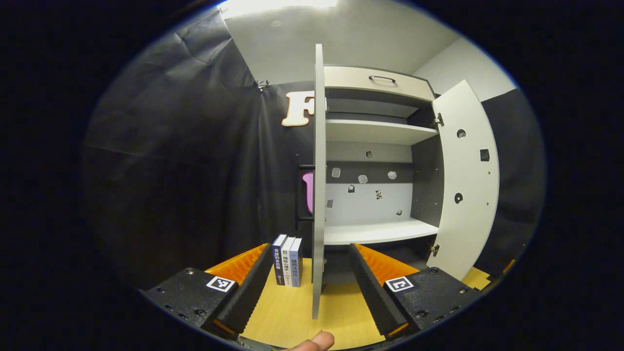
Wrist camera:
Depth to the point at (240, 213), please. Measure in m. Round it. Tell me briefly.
Estimated at 0.71 meters.
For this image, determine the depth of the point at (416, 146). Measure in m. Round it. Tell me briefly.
The point at (416, 146) sits about 0.64 meters away.
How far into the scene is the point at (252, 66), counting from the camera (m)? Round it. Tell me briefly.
Roughly 0.95 meters from the viewpoint.
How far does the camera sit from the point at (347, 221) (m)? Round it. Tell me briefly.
Depth: 0.72 meters.
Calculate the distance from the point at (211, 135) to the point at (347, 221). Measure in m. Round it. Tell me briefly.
That's roughly 0.73 meters.
